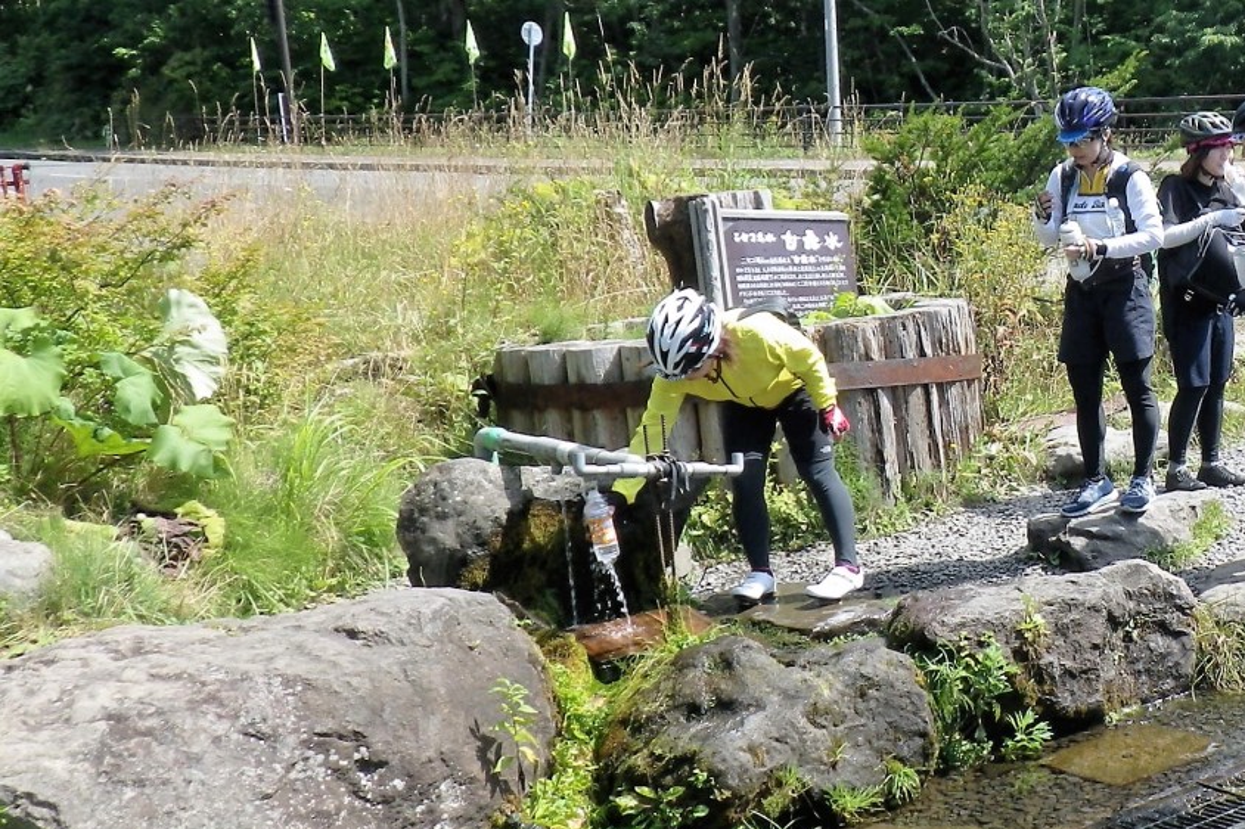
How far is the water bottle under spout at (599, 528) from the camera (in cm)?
498.8
